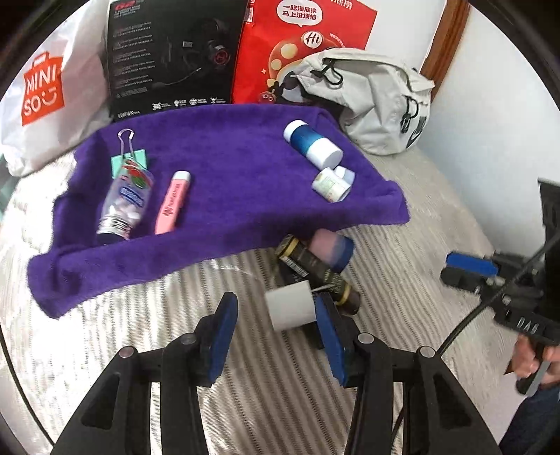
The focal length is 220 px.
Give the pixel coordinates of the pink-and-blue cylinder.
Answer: (333, 245)
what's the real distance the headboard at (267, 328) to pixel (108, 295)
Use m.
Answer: Headboard not visible
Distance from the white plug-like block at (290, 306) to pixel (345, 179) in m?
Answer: 0.158
